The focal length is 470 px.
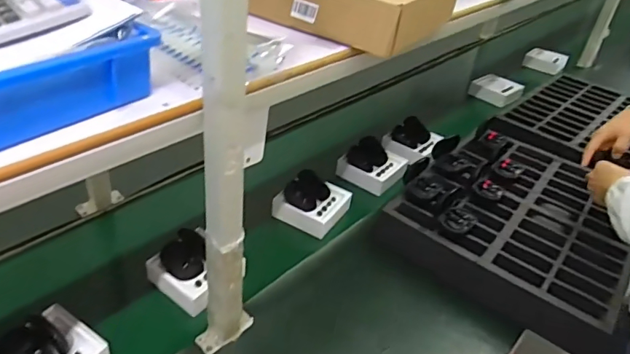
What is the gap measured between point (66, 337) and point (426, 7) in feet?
2.63

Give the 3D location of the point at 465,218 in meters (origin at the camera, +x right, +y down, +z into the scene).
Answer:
(0.302, 0.084, 0.982)

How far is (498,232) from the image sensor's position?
3.275 feet

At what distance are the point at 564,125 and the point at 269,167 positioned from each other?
2.847 ft

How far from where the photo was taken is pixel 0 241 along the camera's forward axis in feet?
3.03

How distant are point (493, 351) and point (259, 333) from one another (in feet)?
1.30

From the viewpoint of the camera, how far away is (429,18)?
827 mm

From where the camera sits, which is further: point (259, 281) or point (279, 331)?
point (259, 281)

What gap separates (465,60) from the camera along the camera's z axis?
2272 millimetres

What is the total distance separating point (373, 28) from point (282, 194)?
47.6cm

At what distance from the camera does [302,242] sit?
1069 mm

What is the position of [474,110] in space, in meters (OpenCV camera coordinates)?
(0.573, -0.243, 1.741)

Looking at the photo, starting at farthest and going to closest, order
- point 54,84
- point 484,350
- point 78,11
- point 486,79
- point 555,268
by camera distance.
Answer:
1. point 486,79
2. point 555,268
3. point 484,350
4. point 78,11
5. point 54,84

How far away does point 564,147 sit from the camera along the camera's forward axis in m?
1.32

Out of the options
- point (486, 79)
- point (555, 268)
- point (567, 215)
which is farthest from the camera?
point (486, 79)

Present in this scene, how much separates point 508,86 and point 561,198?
74.2cm

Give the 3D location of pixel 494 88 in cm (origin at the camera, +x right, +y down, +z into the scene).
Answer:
(63.2, -31.6, 171.0)

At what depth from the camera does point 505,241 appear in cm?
97.8

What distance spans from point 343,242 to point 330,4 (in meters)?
0.47

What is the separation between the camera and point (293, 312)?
2.879 feet

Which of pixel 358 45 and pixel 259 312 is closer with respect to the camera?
pixel 358 45

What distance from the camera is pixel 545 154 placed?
50.48 inches

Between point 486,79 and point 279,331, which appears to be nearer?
point 279,331
